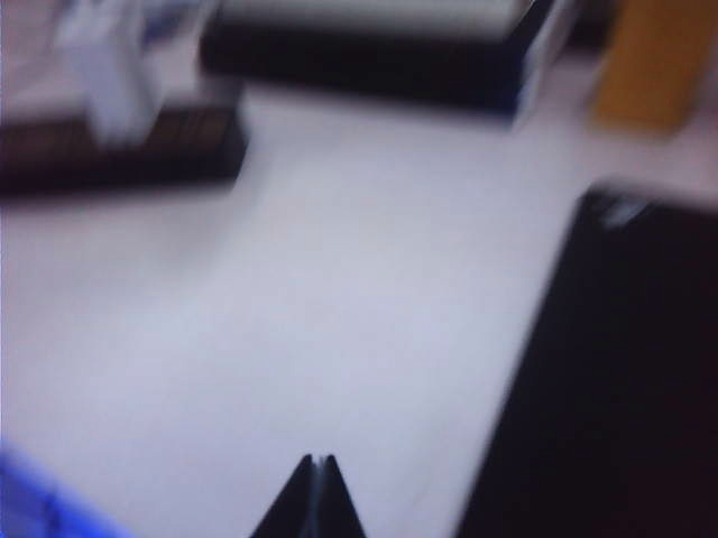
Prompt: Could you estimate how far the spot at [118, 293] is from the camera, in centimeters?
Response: Roughly 29.7 cm from the viewpoint.

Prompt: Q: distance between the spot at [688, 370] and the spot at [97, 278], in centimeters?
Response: I'd say 31.2 cm.

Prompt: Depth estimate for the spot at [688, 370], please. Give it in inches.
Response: Approximately 8.2 in.

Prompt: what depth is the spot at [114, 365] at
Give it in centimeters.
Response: That's 25.6 cm.

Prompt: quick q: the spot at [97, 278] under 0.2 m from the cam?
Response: no

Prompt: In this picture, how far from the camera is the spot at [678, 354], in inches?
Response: Approximately 8.4 in.

